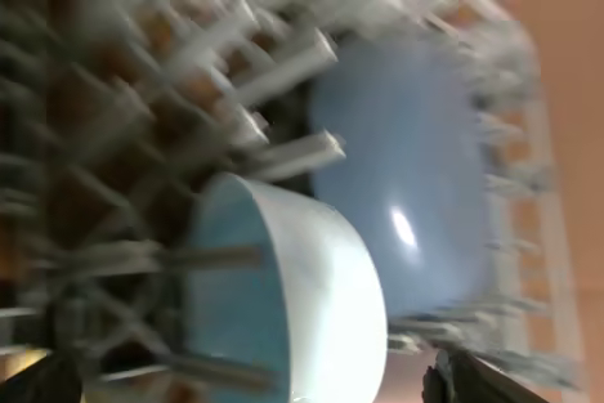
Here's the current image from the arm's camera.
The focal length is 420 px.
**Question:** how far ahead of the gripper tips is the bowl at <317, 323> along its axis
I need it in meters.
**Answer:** 0.039 meters

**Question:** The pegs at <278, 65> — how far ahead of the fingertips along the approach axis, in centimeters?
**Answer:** 19.7 centimeters

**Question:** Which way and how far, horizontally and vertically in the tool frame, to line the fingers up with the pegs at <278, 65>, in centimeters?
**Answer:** Right: 1.7 centimeters and up: 5.7 centimeters

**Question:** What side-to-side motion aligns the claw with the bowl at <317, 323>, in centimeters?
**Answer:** Right: 2.2 centimeters

